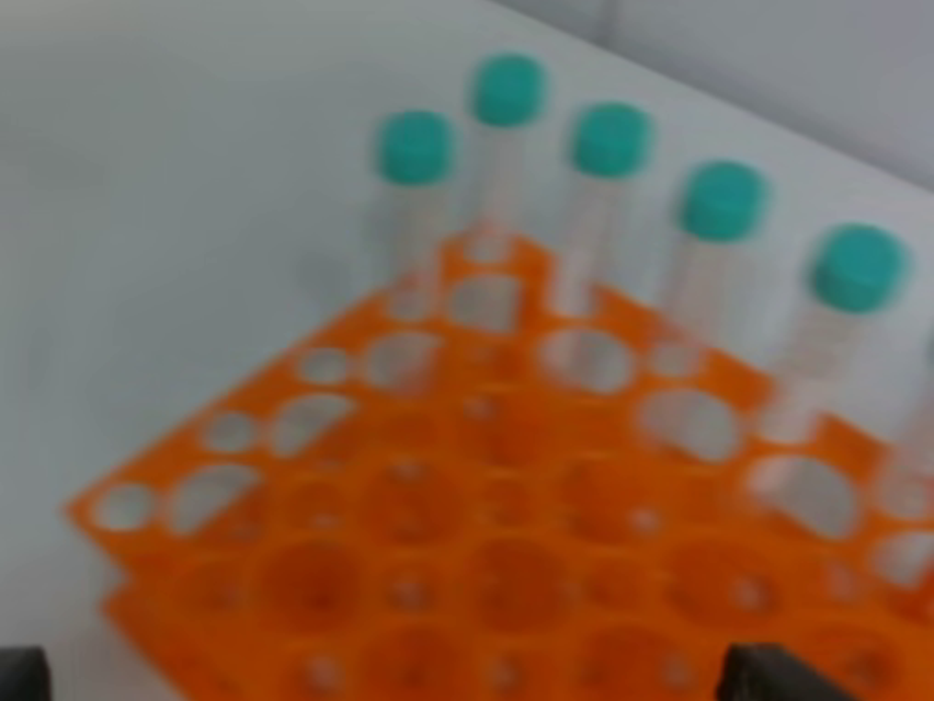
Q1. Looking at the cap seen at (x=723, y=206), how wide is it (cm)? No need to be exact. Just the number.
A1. 2

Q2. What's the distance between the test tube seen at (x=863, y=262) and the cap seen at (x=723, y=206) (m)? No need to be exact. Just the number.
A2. 0.03

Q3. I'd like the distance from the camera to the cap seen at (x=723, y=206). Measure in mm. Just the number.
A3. 279

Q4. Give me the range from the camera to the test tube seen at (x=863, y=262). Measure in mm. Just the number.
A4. 268

